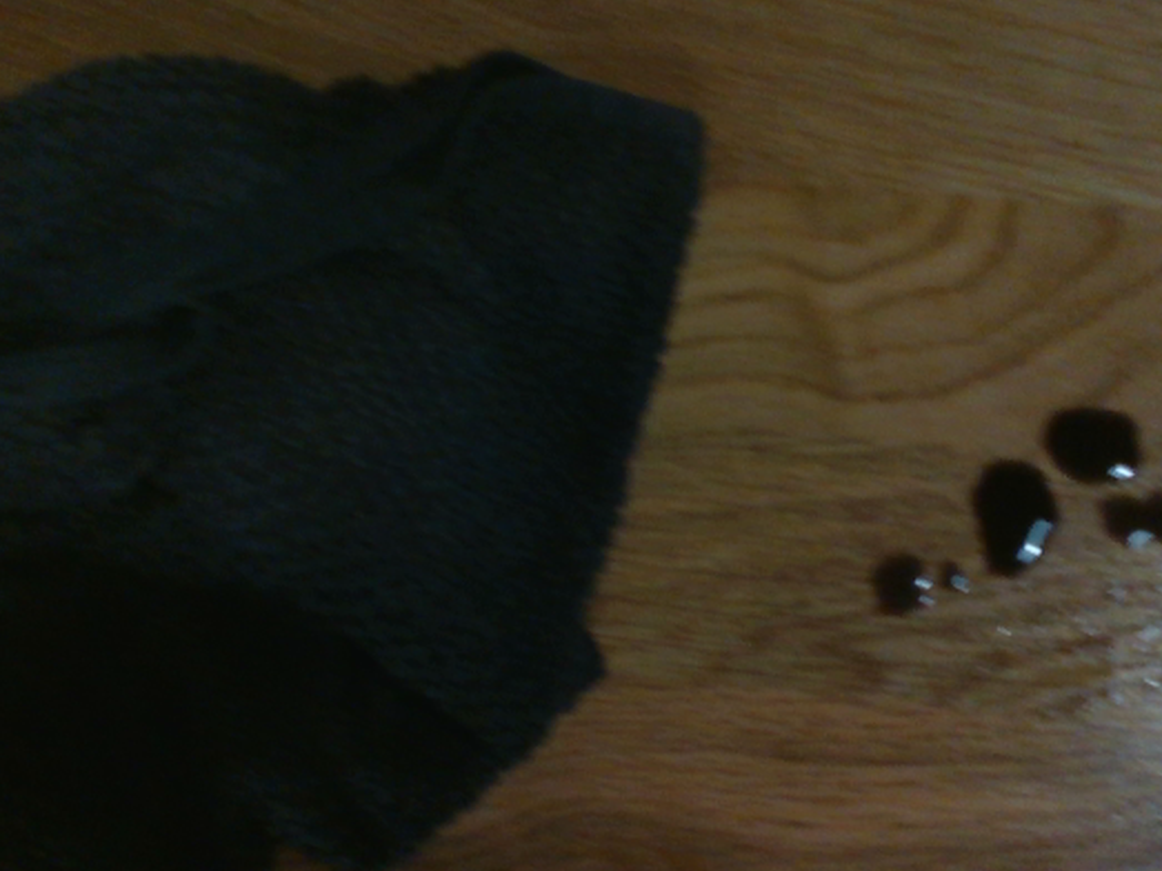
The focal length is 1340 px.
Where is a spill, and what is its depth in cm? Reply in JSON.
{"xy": [1016, 512], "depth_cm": 25.8}
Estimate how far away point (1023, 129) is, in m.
0.267
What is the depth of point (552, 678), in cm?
24.0
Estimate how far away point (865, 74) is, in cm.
27.1
